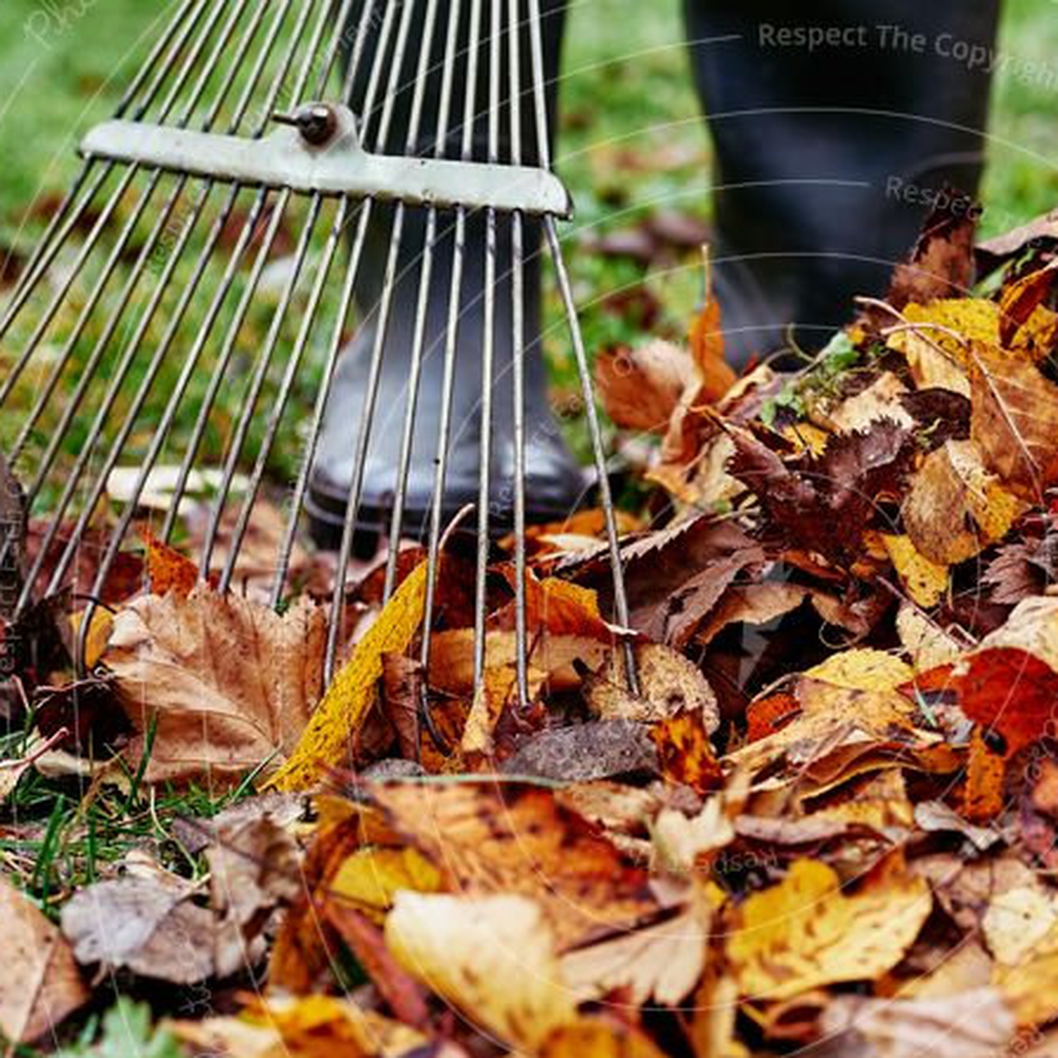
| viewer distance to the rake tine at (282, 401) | 1074 millimetres |
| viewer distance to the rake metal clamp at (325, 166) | 1101 millimetres |
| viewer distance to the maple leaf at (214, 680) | 1031 millimetres |
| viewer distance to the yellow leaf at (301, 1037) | 819 millimetres |
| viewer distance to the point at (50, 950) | 879 millimetres |
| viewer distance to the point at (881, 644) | 1021 millimetres |
